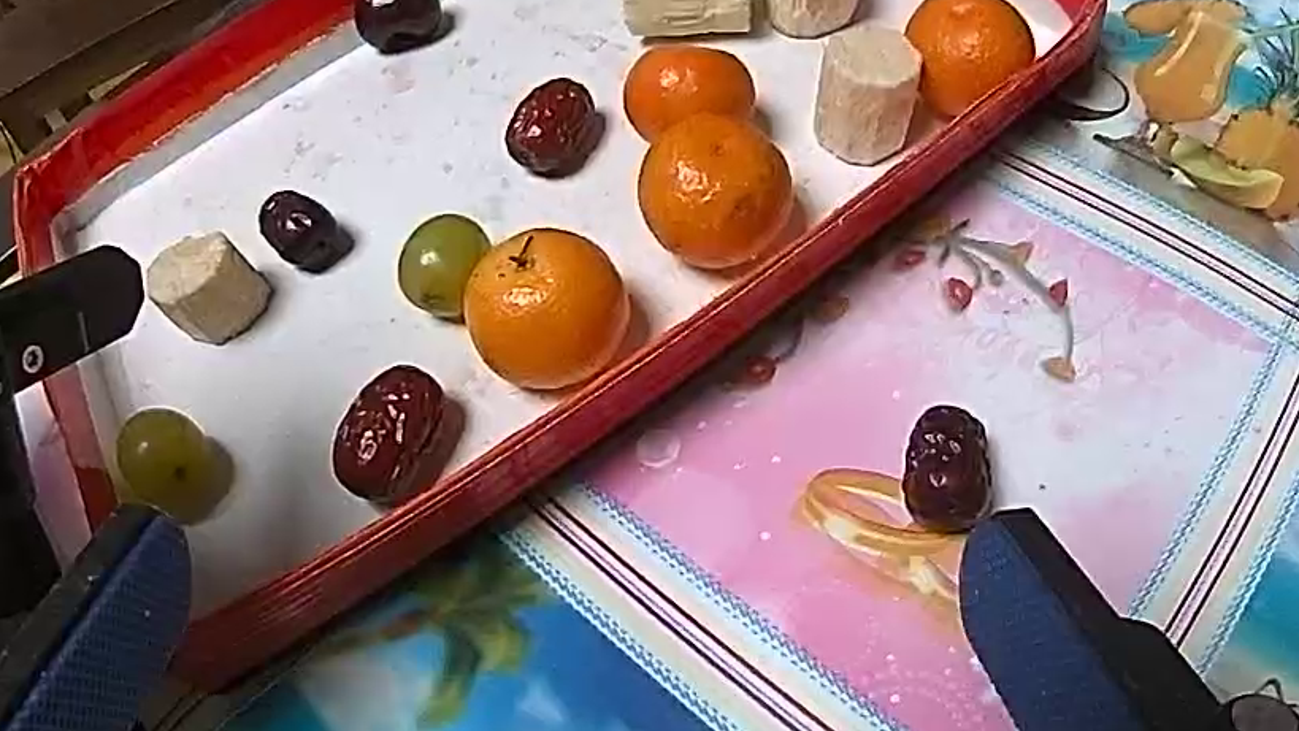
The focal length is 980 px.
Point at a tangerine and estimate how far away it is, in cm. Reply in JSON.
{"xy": [547, 311], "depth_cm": 20.8}
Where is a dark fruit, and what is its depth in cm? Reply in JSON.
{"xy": [557, 126], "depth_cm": 26.5}
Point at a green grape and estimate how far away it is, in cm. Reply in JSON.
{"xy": [168, 462], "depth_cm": 21.7}
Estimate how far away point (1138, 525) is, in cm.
17.2
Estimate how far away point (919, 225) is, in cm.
23.8
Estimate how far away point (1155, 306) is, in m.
0.204
